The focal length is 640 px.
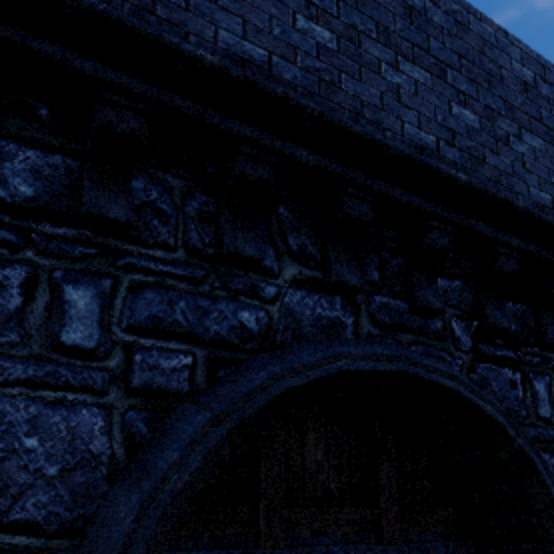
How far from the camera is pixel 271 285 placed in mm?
5261

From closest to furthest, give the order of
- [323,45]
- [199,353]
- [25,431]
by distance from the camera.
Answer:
[25,431]
[199,353]
[323,45]

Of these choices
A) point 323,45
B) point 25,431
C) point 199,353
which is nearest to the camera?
point 25,431

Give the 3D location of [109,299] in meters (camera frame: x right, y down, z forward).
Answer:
(-1.09, 0.18, 4.51)

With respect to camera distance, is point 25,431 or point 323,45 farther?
point 323,45

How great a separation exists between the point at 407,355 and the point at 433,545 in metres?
2.40

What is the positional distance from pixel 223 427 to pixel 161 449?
1.41 feet

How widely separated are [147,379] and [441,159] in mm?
3606

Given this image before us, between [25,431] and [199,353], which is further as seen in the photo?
[199,353]

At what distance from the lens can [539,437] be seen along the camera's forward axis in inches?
252

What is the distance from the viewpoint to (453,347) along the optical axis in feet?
20.2

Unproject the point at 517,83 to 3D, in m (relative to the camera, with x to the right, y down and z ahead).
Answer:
(2.88, -2.26, 7.66)

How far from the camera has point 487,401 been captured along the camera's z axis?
229 inches

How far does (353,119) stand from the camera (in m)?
5.77

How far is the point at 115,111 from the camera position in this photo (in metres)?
4.66

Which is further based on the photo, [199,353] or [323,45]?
[323,45]

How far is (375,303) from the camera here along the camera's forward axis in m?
5.81

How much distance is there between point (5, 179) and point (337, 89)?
2.79m

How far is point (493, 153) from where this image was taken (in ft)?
22.5

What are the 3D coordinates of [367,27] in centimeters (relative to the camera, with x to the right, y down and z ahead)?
(90, -230, 635)

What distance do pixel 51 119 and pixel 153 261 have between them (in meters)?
1.14

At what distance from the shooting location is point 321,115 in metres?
5.47

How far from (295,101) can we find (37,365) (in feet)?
9.18
